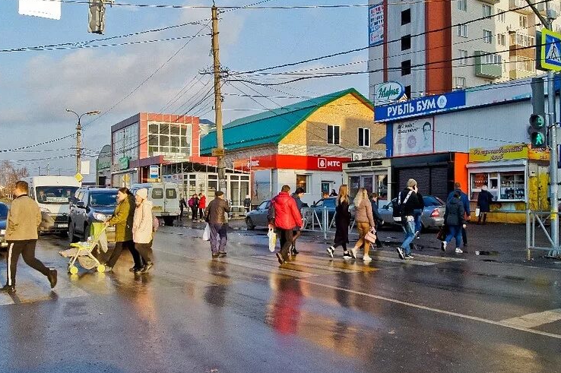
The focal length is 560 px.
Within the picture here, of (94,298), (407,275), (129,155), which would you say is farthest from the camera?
(129,155)

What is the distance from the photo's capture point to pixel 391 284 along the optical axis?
9675mm

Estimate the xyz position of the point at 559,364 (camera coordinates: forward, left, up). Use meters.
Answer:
(5.08, -2.56, -1.63)

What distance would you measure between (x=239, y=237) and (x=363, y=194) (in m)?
10.3

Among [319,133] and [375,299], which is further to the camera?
[319,133]

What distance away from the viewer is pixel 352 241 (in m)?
19.4

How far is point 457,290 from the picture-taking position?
906 centimetres

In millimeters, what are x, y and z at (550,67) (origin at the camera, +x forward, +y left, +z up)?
(13198, -6427, 2838)

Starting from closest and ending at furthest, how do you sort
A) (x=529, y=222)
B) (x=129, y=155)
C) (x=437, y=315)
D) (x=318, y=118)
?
1. (x=437, y=315)
2. (x=529, y=222)
3. (x=318, y=118)
4. (x=129, y=155)

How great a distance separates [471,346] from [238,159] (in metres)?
42.2

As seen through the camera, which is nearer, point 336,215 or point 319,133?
point 336,215

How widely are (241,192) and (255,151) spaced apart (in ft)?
13.8

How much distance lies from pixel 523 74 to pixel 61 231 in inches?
1934

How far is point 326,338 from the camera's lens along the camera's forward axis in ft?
19.9

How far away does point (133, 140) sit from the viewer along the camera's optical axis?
58.4 metres

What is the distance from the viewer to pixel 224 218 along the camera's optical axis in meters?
13.7

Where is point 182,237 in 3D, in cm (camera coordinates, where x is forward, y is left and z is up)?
(2144, 372, -194)

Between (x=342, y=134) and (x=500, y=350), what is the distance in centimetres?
4108

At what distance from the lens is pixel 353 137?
154 feet

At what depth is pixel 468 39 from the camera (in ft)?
167

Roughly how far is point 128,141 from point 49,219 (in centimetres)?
5095

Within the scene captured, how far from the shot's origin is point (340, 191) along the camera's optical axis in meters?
13.3

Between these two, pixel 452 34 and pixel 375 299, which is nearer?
pixel 375 299
